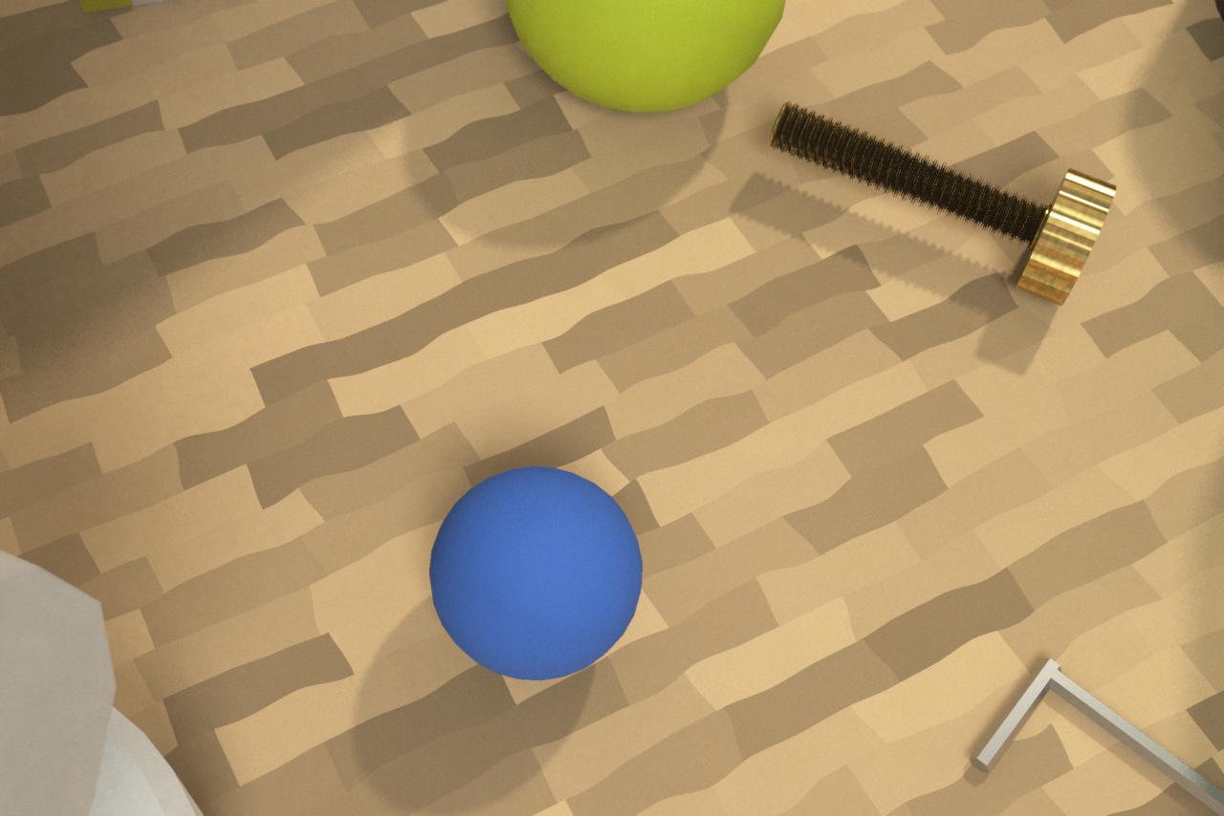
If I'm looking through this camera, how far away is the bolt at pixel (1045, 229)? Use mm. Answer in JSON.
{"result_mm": 323}
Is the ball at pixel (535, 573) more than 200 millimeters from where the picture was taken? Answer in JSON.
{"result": true}
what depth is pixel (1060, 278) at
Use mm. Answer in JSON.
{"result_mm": 327}
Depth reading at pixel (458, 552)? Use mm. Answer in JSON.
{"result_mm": 268}
